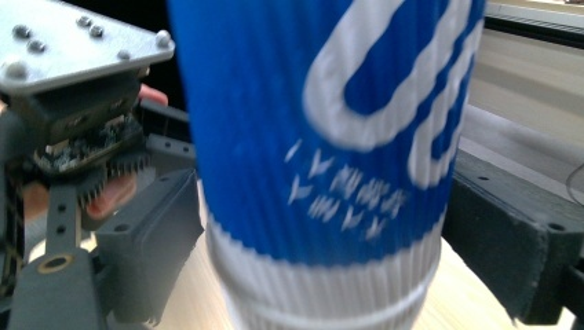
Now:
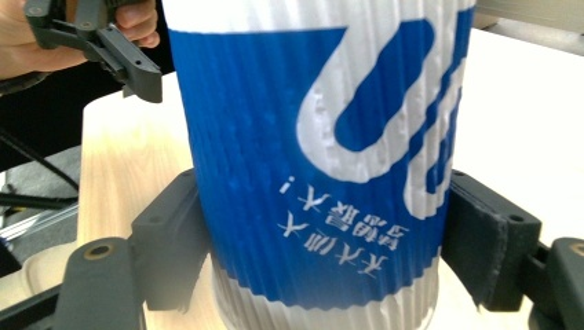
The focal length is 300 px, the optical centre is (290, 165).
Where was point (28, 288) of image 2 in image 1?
out of view
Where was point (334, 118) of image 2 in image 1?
moved
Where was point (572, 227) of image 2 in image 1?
out of view
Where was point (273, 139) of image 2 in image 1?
moved
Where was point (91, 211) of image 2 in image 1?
out of view
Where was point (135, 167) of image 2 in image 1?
out of view
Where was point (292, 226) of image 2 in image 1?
moved
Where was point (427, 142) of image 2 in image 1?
moved
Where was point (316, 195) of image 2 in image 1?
moved
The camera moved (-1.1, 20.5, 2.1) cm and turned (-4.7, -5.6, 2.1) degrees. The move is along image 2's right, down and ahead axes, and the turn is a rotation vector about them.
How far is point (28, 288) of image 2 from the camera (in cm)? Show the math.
Same point in image 1: out of view, so can't triangulate
Depth by eye ≈ 30.7 cm
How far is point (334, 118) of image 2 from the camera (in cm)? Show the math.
Same point in image 1: it moved, so can't triangulate
Depth by eye ≈ 4.9 cm
